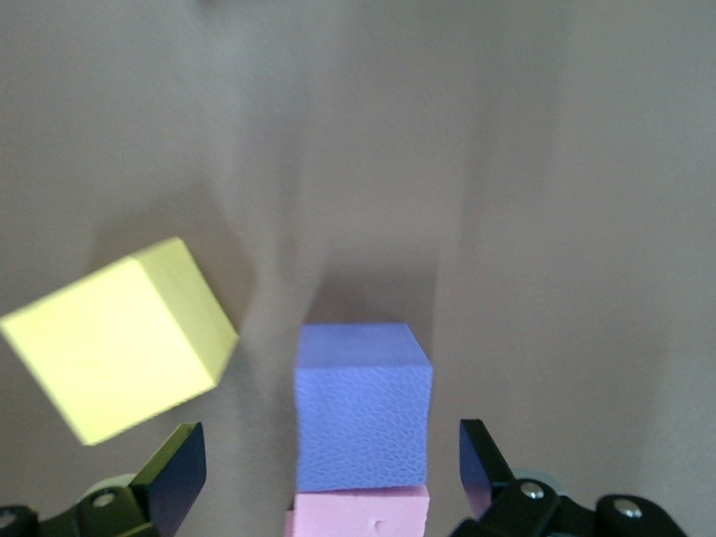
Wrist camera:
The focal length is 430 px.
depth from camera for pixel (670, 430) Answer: 27.8 centimetres
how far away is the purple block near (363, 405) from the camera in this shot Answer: 18.8 centimetres
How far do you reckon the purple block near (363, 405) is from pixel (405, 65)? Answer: 16.6 centimetres
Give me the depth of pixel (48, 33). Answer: 20.0 centimetres
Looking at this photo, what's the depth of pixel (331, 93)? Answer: 21.6 centimetres
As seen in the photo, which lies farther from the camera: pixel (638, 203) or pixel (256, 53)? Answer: pixel (638, 203)
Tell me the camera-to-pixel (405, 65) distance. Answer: 21.7 centimetres
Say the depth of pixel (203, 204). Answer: 22.2 centimetres
